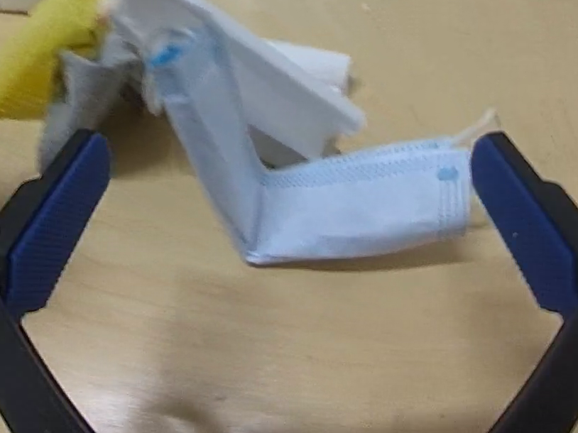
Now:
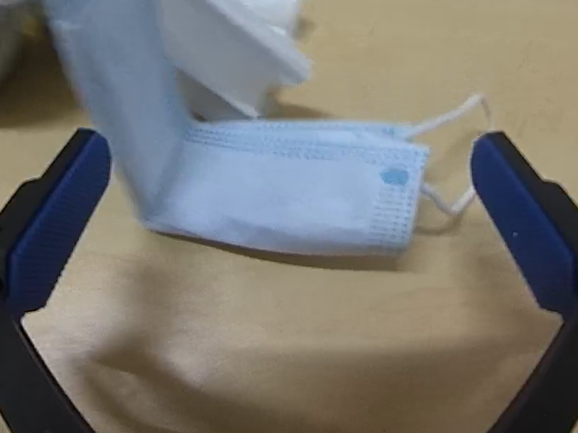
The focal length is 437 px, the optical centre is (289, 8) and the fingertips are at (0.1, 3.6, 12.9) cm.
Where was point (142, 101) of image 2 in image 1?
[232, 153]
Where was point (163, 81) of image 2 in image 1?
[244, 138]
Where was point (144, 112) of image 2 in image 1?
[237, 166]
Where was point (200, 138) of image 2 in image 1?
[274, 182]
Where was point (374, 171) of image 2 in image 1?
[430, 173]
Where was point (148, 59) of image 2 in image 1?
[233, 122]
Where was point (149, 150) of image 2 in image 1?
[243, 196]
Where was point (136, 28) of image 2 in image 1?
[223, 97]
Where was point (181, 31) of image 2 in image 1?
[253, 95]
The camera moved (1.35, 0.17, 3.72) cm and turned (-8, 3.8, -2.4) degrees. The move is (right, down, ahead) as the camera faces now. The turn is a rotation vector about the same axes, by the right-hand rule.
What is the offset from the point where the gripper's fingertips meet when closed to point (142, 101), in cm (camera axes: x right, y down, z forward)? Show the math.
Same point in image 1: (232, 153)
Lens distortion: too large to triangulate
Depth: about 13.9 cm
Right of the camera: about -5.0 cm
Down from the camera: about 3.2 cm
Offset = (right, down, depth) - fingertips = (-5.0, 3.2, 13.9) - (0.1, 3.6, 12.9) = (-5.1, -0.4, 1.0) cm
Between the fingers? no
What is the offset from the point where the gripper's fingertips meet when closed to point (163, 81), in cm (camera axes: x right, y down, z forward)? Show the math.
Same point in image 1: (244, 138)
Lens distortion: too large to triangulate
Depth: about 15.1 cm
Right of the camera: about -4.5 cm
Down from the camera: about 2.6 cm
Offset = (right, down, depth) - fingertips = (-4.5, 2.6, 15.1) - (0.1, 3.6, 12.9) = (-4.6, -1.0, 2.2) cm
Between the fingers? no
